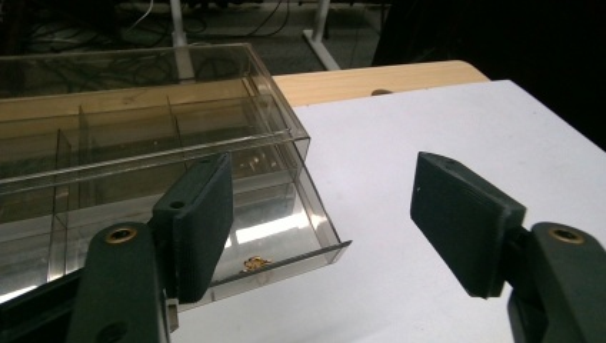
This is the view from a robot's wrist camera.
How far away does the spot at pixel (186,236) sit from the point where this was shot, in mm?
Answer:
72 mm
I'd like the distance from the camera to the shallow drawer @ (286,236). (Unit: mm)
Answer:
275 mm
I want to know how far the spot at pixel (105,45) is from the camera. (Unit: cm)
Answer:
138 cm
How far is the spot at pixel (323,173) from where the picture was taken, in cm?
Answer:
33 cm
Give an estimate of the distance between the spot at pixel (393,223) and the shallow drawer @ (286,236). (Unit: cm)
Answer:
11 cm
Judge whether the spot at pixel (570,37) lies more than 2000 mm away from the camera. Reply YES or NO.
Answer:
NO
